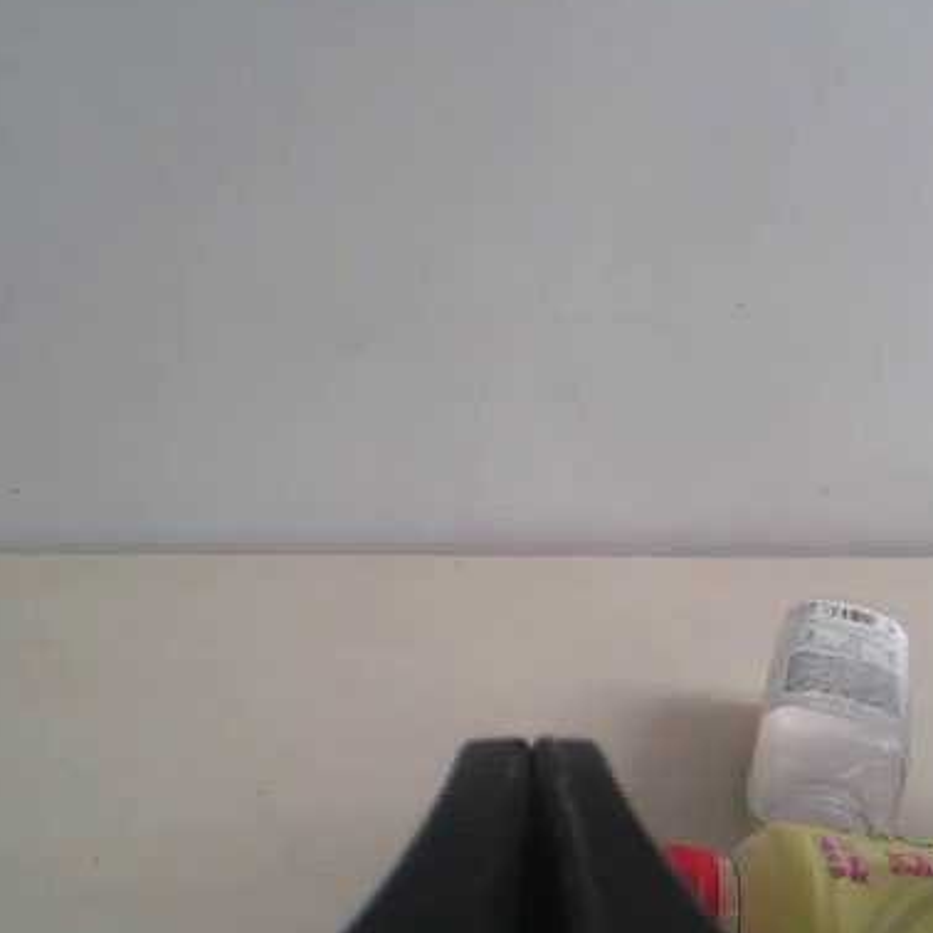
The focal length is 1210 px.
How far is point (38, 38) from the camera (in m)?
0.575
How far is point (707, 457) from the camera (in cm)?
77.5
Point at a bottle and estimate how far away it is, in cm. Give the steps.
Location: (833, 726)
Endpoints: (764, 709), (906, 720)
Apparent span = √((906 - 764)² + (720 - 709)²) = 142 px
Actual span ≈ 5.8 cm
Depth = focal length × actual span / apparent span = 1210 × 5.8 / 142 = 49.4 cm
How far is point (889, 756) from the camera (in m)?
0.484
